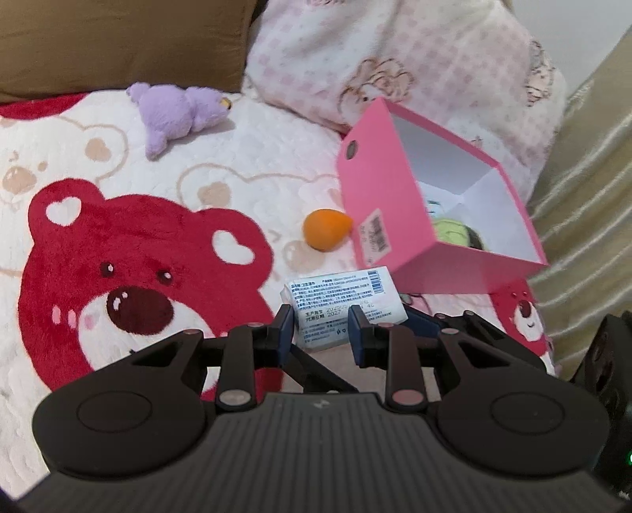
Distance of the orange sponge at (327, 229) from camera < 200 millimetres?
Nope
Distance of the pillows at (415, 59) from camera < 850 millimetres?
Yep
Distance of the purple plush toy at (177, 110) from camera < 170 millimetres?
Nope
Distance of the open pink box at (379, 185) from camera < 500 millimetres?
Yep
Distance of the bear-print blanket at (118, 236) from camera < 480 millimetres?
Yep
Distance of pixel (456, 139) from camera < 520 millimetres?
Yep
